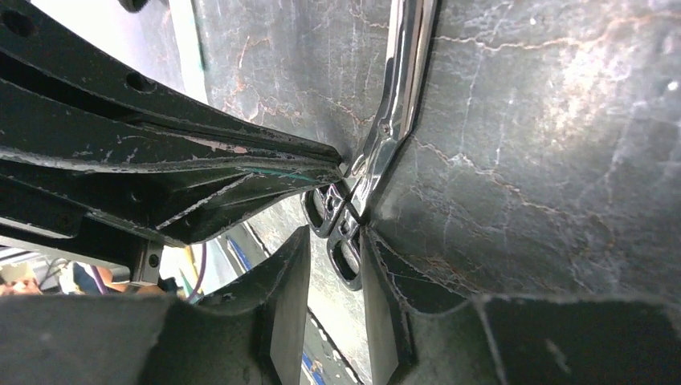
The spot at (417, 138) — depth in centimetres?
11.1
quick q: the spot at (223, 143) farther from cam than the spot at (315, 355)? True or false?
False.
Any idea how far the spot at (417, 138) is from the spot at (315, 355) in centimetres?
21.8
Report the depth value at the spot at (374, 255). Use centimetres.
10.7
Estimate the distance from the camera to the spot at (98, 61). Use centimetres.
11.3
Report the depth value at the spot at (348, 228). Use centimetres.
16.1
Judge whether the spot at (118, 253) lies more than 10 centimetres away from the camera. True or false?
True.
